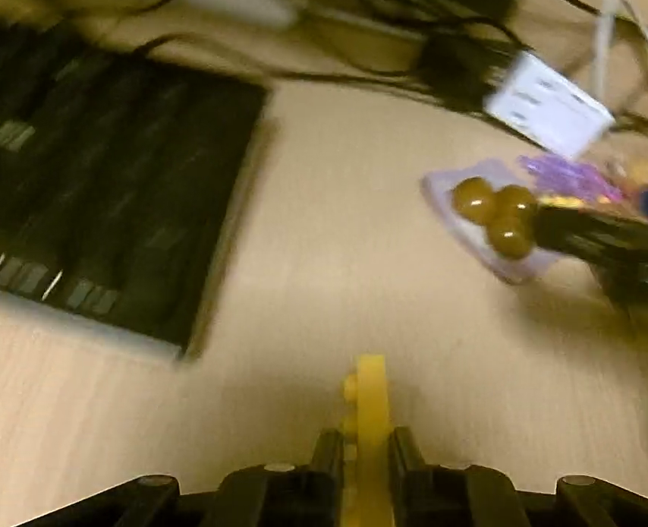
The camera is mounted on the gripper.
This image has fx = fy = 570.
sensor-to-point (338,110) distance: 32.5 centimeters
shallower of the yellow studded brick at (369,449) and the black keyboard at (2,183): The yellow studded brick
direct distance point (574,454)–the yellow studded brick at (369,449): 13.2 centimeters
estimated 3D distance, point (167,83) to the black keyboard at (2,183): 7.9 centimeters
greater camera distance (point (152,45), point (574,454)): Point (152,45)
point (303,179) rearward offset from point (47,49): 6.6 centimeters
distance camera to point (167,83): 22.3 centimeters
range to point (152,500): 8.5 centimeters
